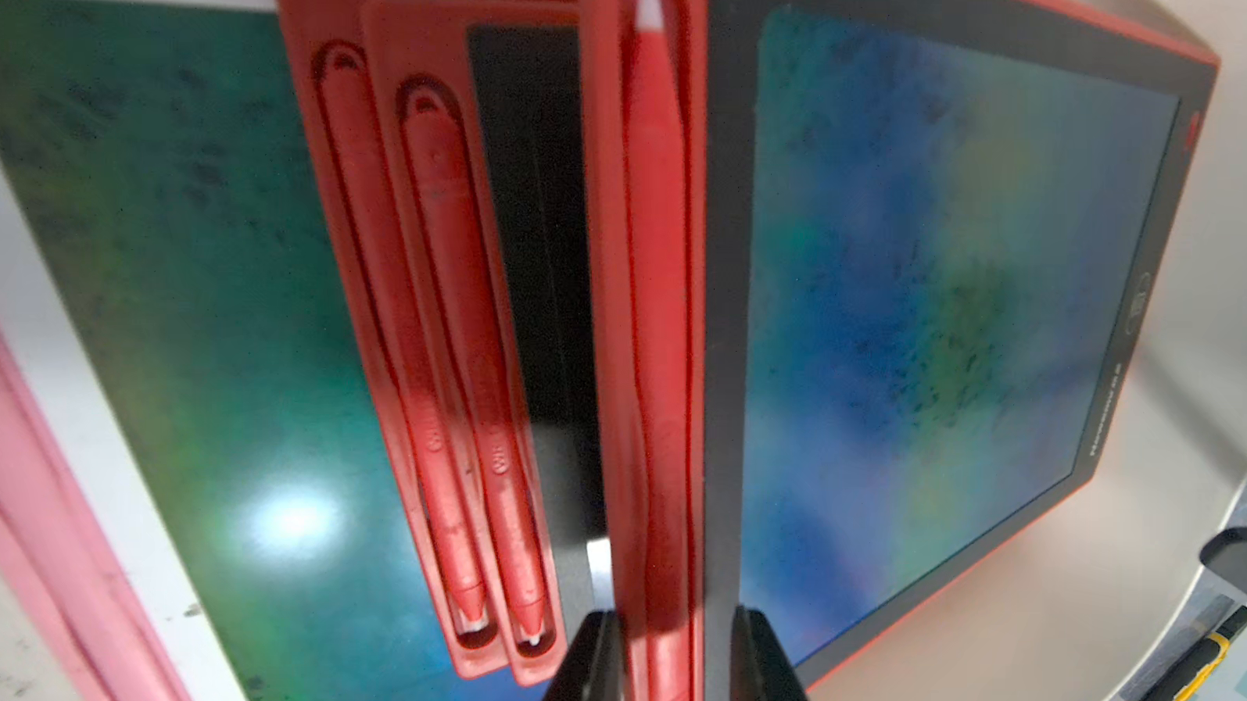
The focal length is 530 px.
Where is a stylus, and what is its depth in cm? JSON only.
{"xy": [429, 128], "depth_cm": 9.1}
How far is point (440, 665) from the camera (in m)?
0.142
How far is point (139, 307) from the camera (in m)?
0.085
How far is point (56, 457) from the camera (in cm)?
8.6
